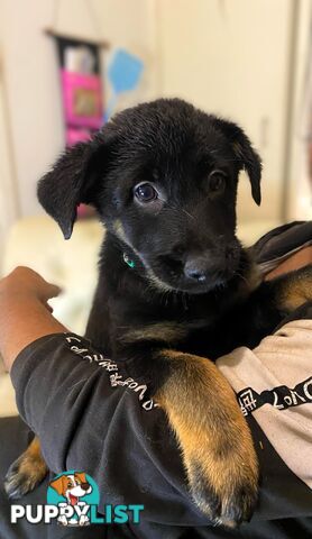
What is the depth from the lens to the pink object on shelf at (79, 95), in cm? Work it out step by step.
Opposite edges: (81, 73), (84, 127)
Physical size across the view ≈ 17.5 cm
Size in pixels = √((84 - 81)² + (127 - 73)²) = 54 px
Focal length ≈ 340 px
Distance from the camera = focal length × physical size / size in pixels = 340 × 17.5 / 54 = 110.2 cm
